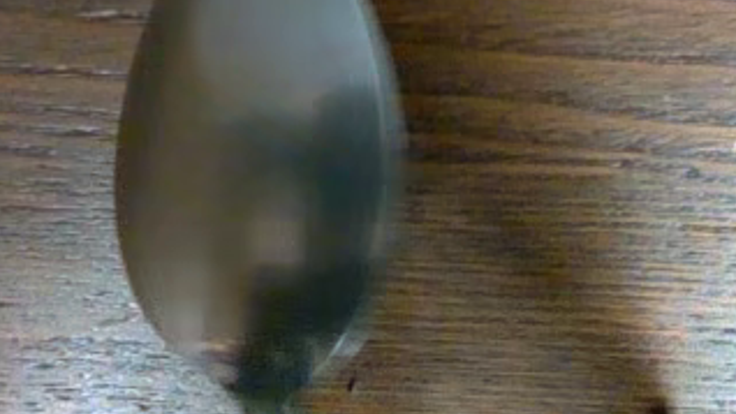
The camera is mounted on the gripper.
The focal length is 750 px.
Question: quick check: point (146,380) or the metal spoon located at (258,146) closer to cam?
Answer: metal spoon located at (258,146)

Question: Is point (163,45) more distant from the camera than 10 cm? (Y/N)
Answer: N

